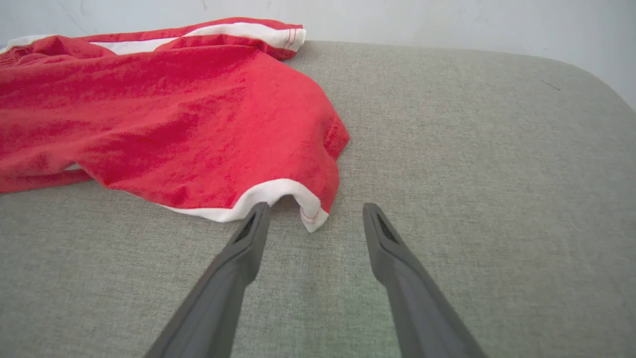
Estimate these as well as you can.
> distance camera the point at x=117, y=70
About 18.9 centimetres.
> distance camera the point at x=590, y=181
About 17.0 centimetres.
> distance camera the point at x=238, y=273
About 7.8 centimetres.
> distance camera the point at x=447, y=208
About 15.1 centimetres.
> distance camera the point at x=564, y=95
About 23.4 centimetres.
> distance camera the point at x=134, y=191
About 13.9 centimetres.
